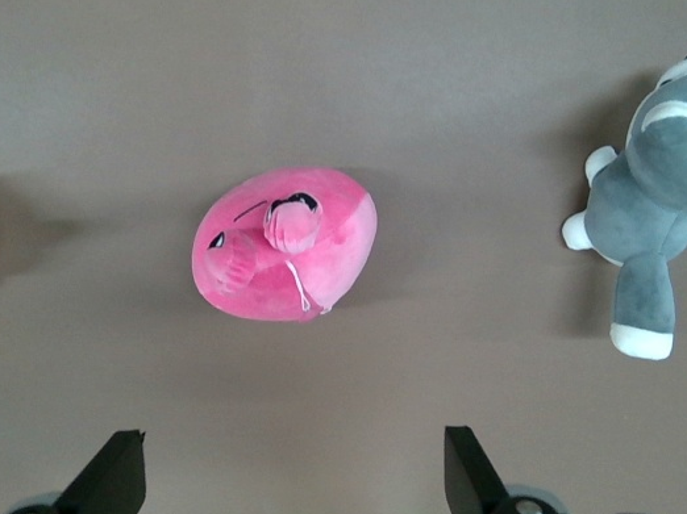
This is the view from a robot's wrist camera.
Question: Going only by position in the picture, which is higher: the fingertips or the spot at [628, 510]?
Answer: the fingertips

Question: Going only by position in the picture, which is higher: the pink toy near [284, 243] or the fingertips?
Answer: the pink toy near [284, 243]

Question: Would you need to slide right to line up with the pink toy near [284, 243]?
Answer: no

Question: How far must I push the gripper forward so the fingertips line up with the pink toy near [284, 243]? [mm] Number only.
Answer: 229

